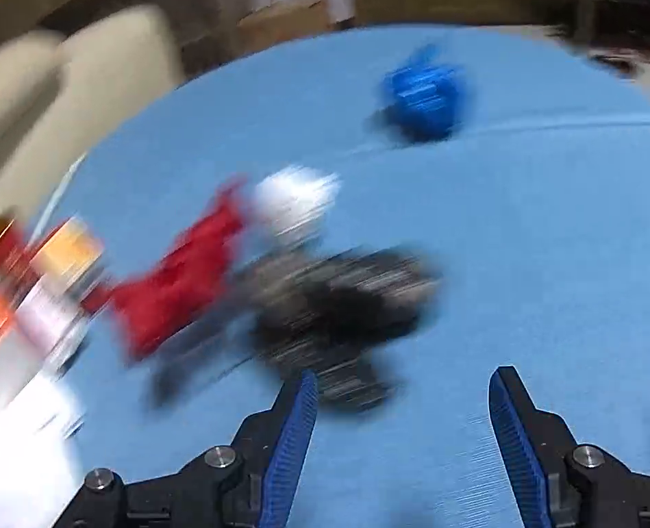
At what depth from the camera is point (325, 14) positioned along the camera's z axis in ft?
6.426

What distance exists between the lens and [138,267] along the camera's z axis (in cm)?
36.6

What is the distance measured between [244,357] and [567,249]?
0.769 ft

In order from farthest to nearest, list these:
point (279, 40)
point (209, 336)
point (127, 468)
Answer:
point (279, 40), point (209, 336), point (127, 468)

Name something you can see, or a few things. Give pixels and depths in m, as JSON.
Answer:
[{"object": "dark crumpled bag", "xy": [340, 307], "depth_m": 0.237}, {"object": "white paper wad", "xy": [295, 204], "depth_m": 0.301}, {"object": "blue bag", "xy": [425, 101], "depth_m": 0.358}, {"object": "blue cloth", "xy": [572, 245], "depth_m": 0.261}, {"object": "red wrapper", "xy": [182, 272], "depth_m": 0.234}]

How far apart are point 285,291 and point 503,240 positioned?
15.7 cm

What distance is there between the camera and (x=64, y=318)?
0.319 m

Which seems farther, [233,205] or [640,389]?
[233,205]

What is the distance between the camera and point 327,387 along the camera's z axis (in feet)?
0.737

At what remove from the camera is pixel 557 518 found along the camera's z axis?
0.057 metres

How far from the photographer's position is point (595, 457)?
0.209 feet

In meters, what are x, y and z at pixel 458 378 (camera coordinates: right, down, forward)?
(0.074, 0.065, 0.224)

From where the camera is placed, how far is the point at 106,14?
169.0cm

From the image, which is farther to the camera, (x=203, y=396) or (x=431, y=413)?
(x=203, y=396)

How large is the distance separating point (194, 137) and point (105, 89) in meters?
0.350

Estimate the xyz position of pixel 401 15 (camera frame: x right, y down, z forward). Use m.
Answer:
(0.416, -1.567, 2.291)

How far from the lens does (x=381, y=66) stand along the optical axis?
1.753 ft

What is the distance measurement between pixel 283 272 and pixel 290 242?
67 millimetres
